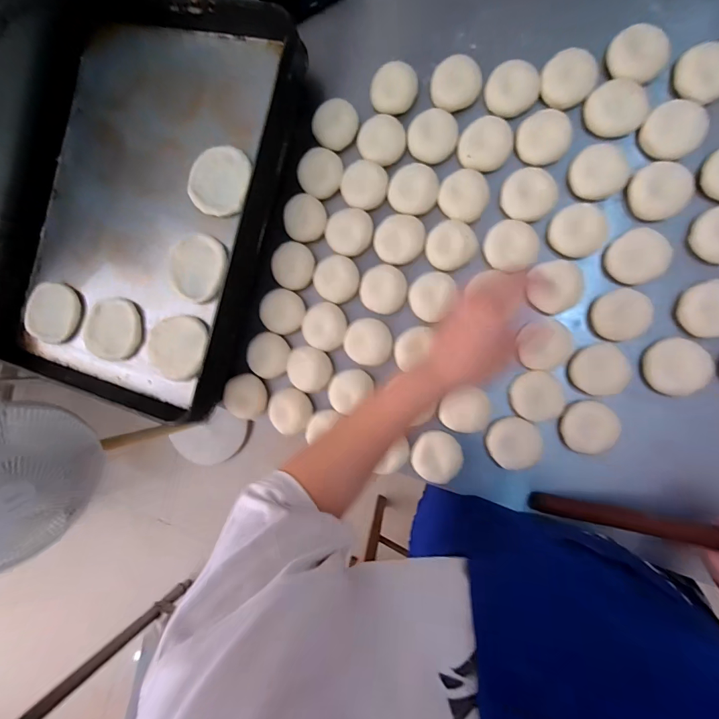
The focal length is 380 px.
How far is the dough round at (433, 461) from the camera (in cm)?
54.6
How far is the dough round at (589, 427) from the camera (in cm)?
50.8
